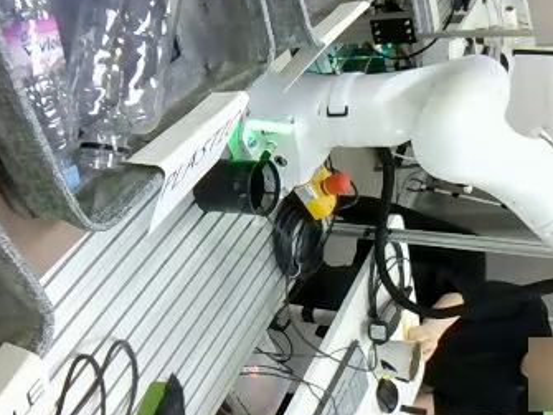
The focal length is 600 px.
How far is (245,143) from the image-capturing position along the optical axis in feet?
2.75

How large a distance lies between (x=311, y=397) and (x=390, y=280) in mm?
376

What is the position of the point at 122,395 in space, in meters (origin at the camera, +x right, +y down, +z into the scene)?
(-0.183, 0.220, 0.668)

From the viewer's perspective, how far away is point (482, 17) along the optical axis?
266.9 cm

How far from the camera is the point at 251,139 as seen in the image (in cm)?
84.1

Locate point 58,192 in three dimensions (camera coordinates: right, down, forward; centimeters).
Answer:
(-16.7, -1.3, 44.1)

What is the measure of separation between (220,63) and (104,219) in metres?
0.25

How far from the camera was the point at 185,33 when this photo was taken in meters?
0.61

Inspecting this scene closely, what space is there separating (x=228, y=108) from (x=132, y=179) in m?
0.13

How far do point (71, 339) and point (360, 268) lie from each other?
91.0 cm

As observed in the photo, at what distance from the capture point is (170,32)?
0.59 meters

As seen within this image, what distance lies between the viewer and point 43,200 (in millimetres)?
461

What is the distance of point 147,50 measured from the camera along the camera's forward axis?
57.1 cm

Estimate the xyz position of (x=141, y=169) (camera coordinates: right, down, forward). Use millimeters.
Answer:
(-120, -35, 524)

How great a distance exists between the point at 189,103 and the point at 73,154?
14.7 cm

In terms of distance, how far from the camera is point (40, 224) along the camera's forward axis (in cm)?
52.8

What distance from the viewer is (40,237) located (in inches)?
20.67

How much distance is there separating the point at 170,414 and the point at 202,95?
519 millimetres
